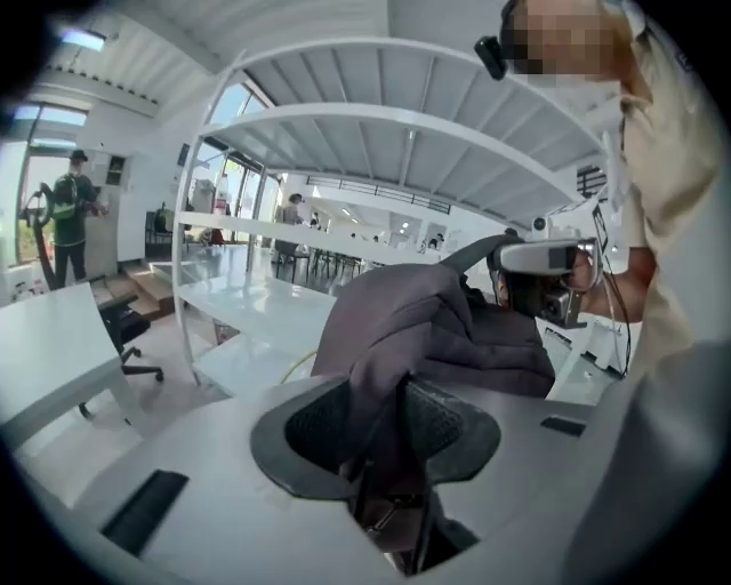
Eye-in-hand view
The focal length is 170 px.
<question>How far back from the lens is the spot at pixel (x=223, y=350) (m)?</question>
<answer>0.932 meters.</answer>
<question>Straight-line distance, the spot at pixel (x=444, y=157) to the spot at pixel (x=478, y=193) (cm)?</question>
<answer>32.6 centimeters.</answer>
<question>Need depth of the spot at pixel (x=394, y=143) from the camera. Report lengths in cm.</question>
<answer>54.0 centimeters.</answer>
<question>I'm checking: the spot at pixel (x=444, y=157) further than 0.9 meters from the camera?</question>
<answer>Nope.</answer>
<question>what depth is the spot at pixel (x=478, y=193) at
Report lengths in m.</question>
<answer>0.725 meters.</answer>
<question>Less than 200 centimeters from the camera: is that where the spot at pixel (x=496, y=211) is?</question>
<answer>Yep.</answer>
